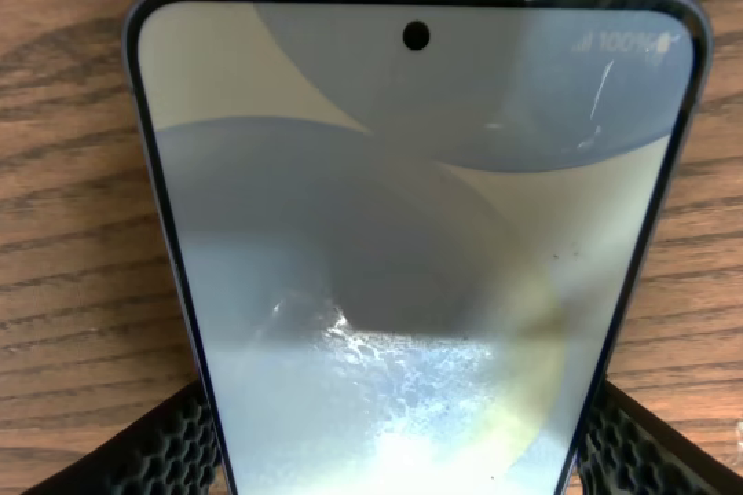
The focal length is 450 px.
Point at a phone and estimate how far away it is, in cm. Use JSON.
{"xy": [414, 150], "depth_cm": 6.2}
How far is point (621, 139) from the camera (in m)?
0.061
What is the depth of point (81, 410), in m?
0.100
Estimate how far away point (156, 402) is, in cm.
9.8
